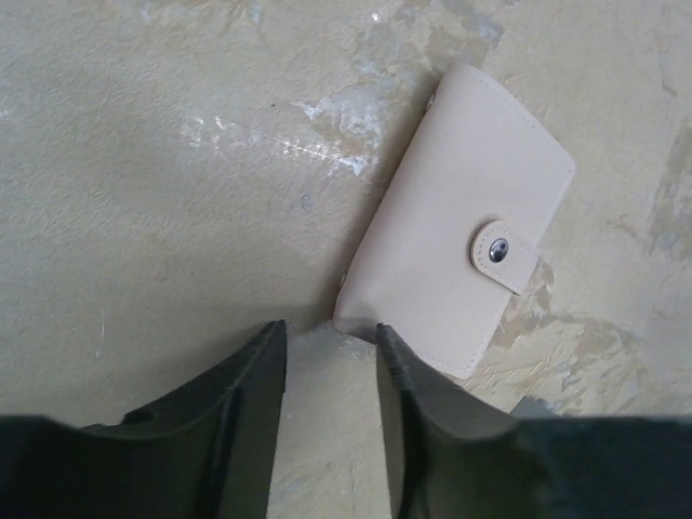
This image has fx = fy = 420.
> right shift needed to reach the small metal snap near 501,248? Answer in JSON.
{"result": true}
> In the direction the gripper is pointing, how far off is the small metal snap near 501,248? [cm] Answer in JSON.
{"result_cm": 3.3}
